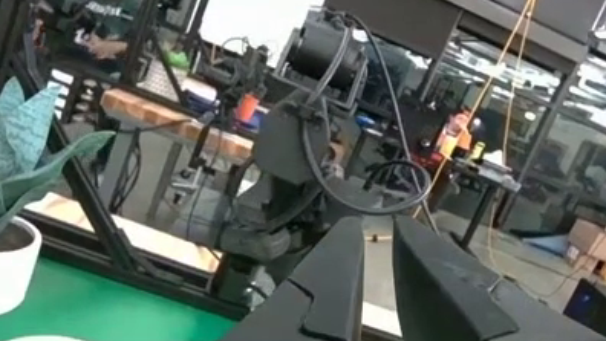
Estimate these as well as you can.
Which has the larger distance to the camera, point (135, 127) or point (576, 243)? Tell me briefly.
It would be point (576, 243).

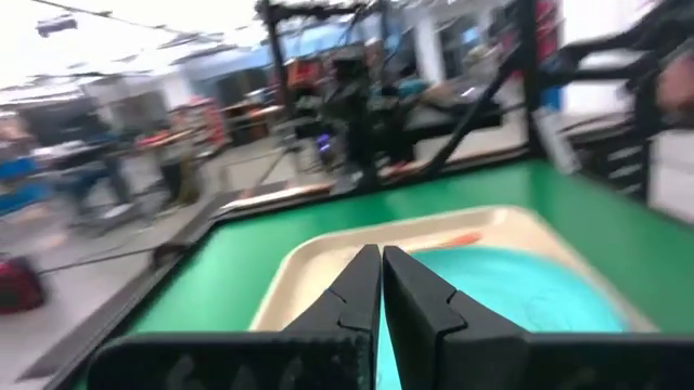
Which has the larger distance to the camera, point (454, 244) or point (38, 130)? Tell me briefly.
It would be point (38, 130).

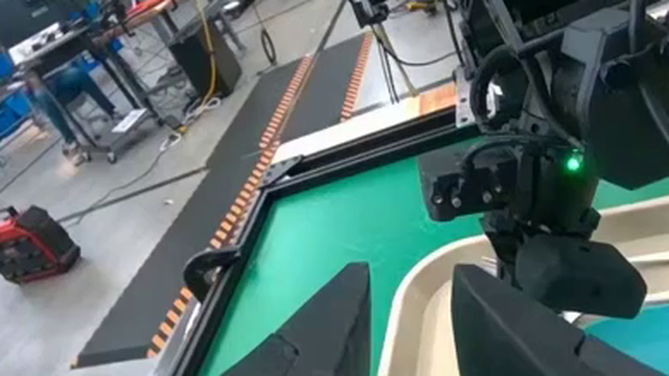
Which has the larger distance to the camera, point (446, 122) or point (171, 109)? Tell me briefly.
It would be point (171, 109).

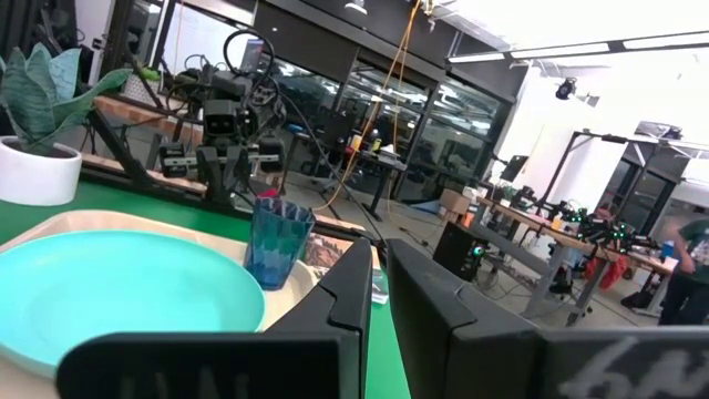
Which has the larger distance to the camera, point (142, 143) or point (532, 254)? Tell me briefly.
It would be point (532, 254).

